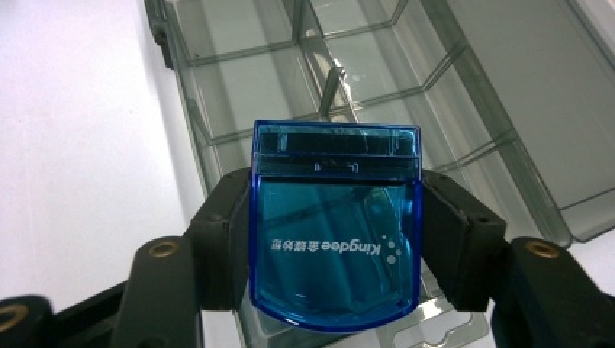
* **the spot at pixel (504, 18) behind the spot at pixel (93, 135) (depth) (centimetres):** 5
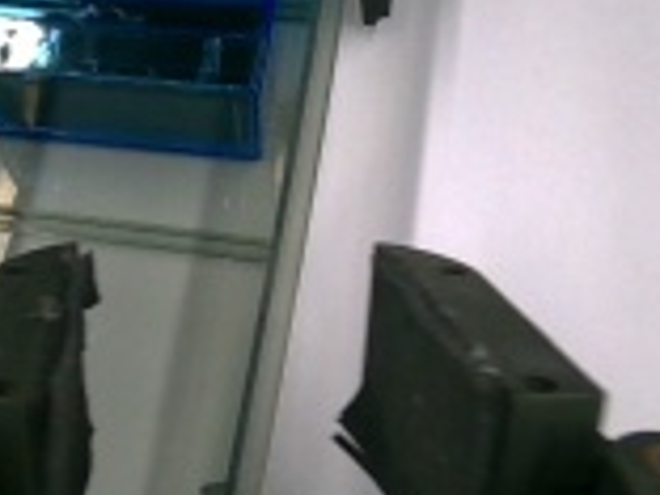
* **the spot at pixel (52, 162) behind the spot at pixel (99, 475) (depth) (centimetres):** 2
